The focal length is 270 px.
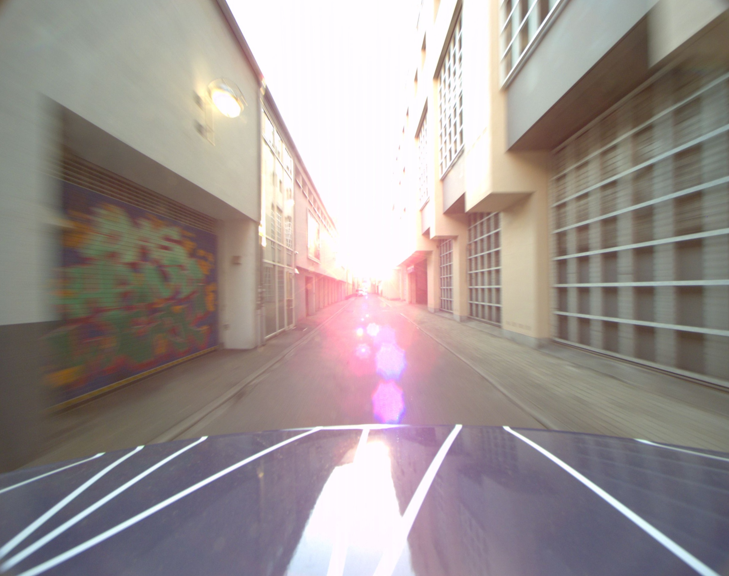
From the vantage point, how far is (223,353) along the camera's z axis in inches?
279

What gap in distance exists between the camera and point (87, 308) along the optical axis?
3.81m

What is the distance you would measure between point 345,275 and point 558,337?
33354 mm

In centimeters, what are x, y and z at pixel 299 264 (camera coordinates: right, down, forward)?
(-294, -106, 1230)

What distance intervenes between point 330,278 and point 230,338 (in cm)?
1781

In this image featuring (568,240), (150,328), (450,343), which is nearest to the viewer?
(150,328)

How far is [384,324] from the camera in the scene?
12650 millimetres

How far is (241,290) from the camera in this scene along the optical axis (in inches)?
278

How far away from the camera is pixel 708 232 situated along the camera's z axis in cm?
336

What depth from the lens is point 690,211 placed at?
11.5ft

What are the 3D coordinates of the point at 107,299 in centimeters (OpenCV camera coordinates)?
(-385, 17, 412)

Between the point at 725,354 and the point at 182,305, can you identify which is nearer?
the point at 725,354

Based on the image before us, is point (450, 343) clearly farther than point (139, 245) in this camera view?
Yes

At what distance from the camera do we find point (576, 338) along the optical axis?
5423mm

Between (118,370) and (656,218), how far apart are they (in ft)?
27.7

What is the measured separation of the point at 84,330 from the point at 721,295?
8.09 metres

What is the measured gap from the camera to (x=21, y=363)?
2.39m

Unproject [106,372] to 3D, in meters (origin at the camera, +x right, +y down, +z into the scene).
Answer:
(-3.82, 1.25, 4.06)

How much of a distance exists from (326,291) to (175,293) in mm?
19520

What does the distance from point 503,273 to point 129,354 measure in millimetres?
8468

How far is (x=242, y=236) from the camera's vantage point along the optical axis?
7.02 meters

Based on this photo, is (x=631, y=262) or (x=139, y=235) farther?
(x=139, y=235)

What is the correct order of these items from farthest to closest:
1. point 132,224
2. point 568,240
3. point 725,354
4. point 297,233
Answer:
point 297,233 > point 568,240 > point 132,224 > point 725,354
